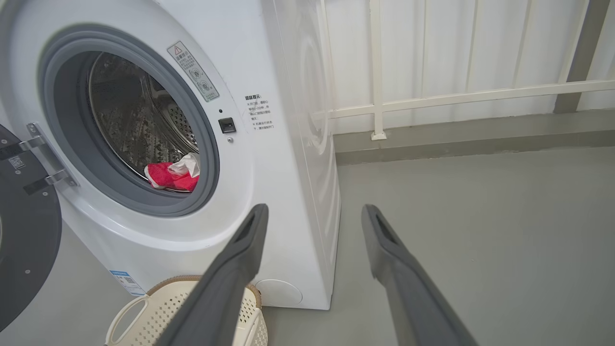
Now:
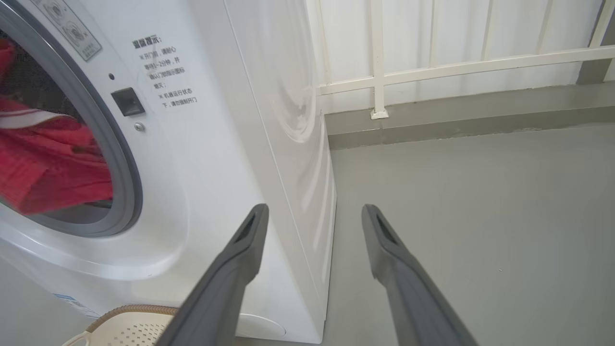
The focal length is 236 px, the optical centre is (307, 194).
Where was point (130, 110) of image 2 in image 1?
[227, 130]
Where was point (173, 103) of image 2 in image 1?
[260, 127]
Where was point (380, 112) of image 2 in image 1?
[379, 134]
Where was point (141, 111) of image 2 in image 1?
[234, 131]
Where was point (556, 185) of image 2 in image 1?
[525, 197]
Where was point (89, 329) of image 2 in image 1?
[148, 293]
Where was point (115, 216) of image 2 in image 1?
[191, 200]
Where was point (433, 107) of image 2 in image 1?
[425, 131]
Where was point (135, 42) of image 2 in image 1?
[246, 97]
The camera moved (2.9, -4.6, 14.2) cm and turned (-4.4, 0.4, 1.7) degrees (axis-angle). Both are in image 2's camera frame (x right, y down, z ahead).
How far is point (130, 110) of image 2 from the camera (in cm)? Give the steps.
Same point in image 1: (227, 130)
Lens distortion: small
With the camera's turn undone = (227, 130) rotated by (4.4, -0.4, -1.7) degrees = (221, 112)
Shift in x = 221 - 130 = 91 px
Pixels from centre = 221 - 307 = -86 px
Depth = (focal length * move right - pixels from centre * move ahead) / shift = (236 * 2.9 - (-86) * 14.2) / 91 = (684.4 - (-1221.2)) / 91 = 1905.6 / 91 = 20.9 cm
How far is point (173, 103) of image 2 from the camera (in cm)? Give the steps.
Same point in image 1: (260, 127)
Lens distortion: small
With the camera's turn undone = (260, 127) rotated by (4.4, -0.4, -1.7) degrees = (255, 108)
Shift in x = 255 - 173 = 82 px
Pixels from centre = 255 - 307 = -52 px
Depth = (focal length * move right - pixels from centre * move ahead) / shift = (236 * 2.9 - (-52) * 14.2) / 82 = (684.4 - (-738.4)) / 82 = 1422.8 / 82 = 17.4 cm
